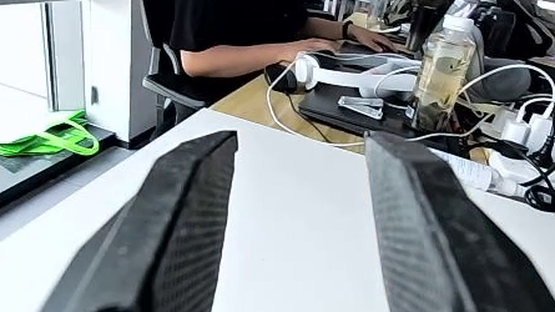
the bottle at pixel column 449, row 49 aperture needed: 0.069 m
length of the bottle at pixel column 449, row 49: 0.178 m
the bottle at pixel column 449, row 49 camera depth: 0.564 m
